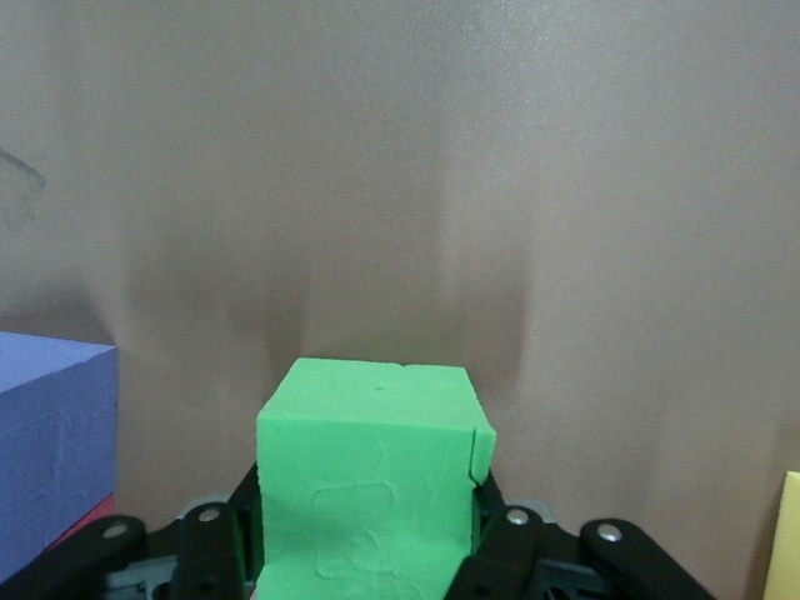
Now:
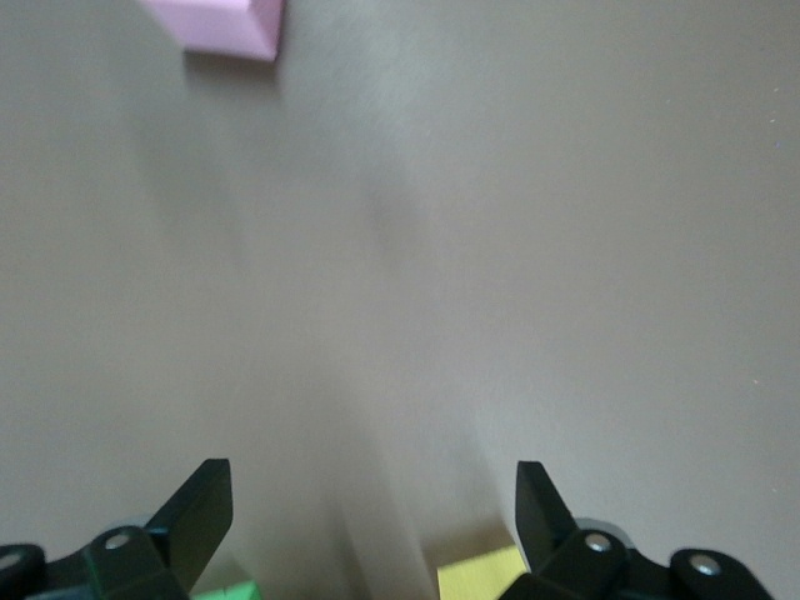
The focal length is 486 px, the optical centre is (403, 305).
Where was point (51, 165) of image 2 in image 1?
out of view
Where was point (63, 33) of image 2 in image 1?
out of view
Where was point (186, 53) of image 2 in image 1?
out of view
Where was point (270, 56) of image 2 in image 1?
out of view
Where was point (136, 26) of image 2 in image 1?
out of view
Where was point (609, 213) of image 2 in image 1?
out of view
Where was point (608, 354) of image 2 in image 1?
out of view
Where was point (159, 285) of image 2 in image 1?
out of view
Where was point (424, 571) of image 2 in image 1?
[763, 466]
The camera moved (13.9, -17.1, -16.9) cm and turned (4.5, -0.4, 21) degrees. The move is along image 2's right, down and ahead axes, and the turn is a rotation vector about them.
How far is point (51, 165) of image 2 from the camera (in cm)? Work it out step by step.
Same point in image 1: out of view, so can't triangulate
Depth by eye ≈ 32.2 cm
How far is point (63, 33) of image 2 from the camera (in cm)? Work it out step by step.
Same point in image 1: out of view, so can't triangulate
Depth by eye ≈ 31.6 cm
